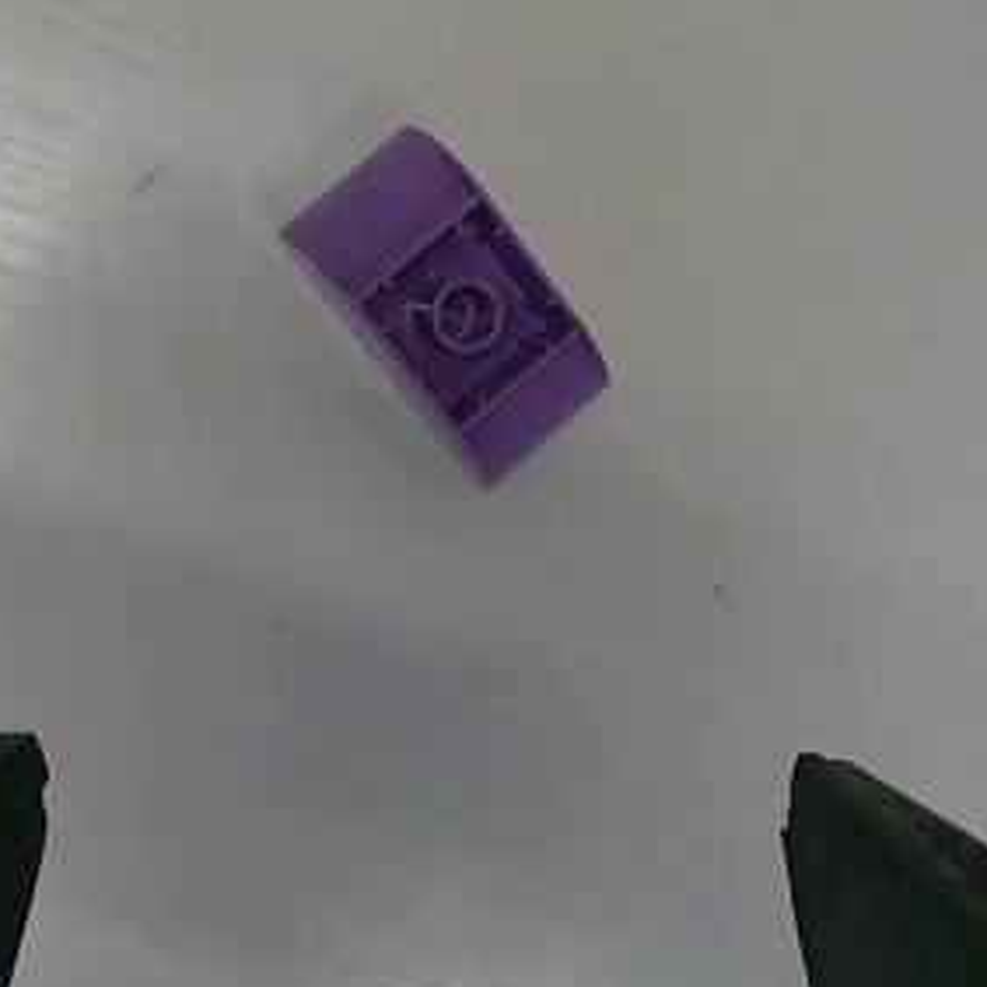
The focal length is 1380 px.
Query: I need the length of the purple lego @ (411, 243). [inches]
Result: Approximately 2.3 inches.
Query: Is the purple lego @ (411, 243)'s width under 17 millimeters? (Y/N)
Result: N.
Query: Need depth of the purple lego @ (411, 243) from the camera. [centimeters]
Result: Approximately 24.2 centimeters.
